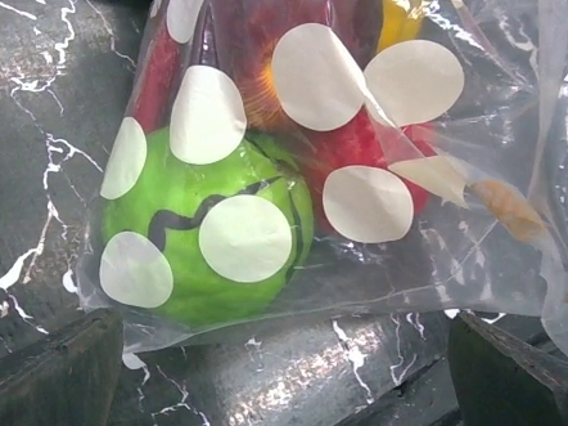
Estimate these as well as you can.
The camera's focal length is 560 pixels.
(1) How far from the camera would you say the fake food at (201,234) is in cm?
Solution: 17.9 centimeters
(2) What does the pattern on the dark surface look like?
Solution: It is dark with thin, jagged white veins, like marble.
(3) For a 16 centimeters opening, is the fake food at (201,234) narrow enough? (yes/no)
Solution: Yes
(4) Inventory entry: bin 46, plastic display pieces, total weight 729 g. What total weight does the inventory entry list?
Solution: The inventory entry lists a total weight of 729 g.
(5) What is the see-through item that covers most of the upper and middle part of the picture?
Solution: Bag
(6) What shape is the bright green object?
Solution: Round, like a ball
